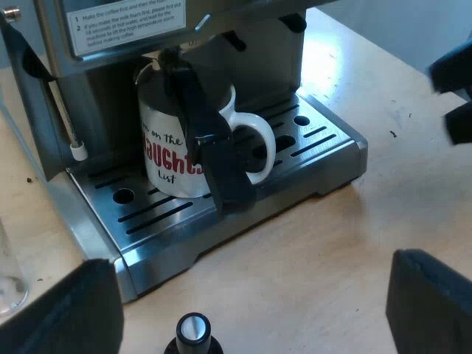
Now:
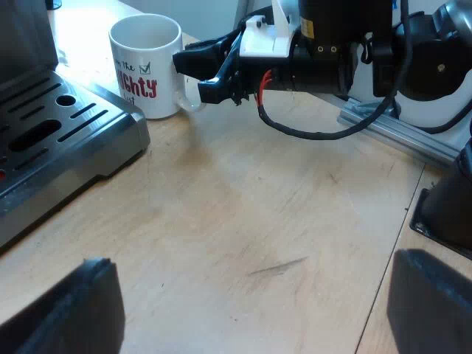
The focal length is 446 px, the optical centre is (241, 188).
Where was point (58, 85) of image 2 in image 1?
[297, 106]
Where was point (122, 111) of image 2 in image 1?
[348, 138]
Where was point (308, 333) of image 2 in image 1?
out of view
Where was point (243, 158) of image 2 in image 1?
[458, 205]
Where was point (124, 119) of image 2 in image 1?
[350, 145]
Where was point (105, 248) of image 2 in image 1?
[310, 260]
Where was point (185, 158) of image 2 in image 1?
[396, 193]
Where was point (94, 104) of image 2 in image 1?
[325, 127]
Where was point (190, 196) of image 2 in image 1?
[396, 231]
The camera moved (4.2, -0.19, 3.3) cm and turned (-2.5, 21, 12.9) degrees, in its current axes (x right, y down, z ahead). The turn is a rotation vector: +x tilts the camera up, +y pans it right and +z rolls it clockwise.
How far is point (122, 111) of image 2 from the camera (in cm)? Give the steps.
Match in image 1: (348, 138)
Lens distortion: small
Corrected for the turn = (348, 138) rotated by (2.5, -21, -12.9) degrees = (168, 115)
Parallax in x = 168 - 122 = 46 px
Pixels from centre = 168 - 241 = -73 px
Depth = (focal length * move right - pixels from centre * move ahead) / parallax = (446 * 4.2 - (-73) * 3.3) / 46 = (1873.2 - (-240.9)) / 46 = 2114.1 / 46 = 46.0 cm
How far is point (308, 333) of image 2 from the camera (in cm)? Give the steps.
Match in image 1: out of view, so can't triangulate
Depth ≈ 39.4 cm
